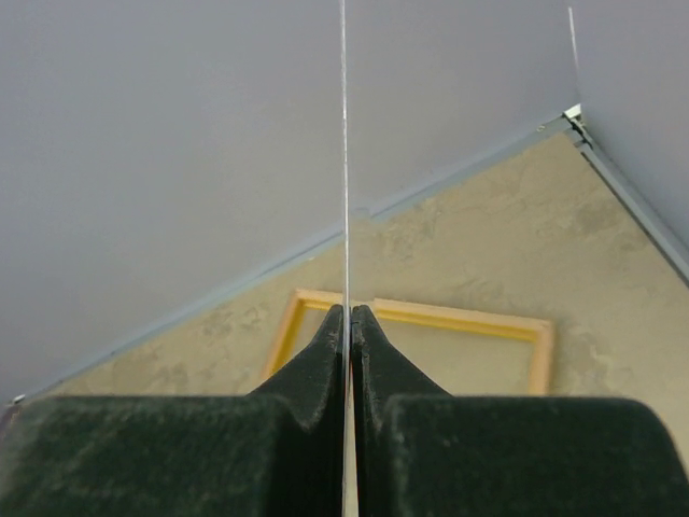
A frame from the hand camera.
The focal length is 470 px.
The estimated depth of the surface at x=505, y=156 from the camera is 26.0 inches.
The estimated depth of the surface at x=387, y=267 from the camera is 26.0 inches.
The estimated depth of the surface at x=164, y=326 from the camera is 32.6 inches.
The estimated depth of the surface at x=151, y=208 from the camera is 25.8 inches.
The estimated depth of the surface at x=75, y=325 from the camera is 31.9 inches.
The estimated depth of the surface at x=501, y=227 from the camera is 23.8 inches.
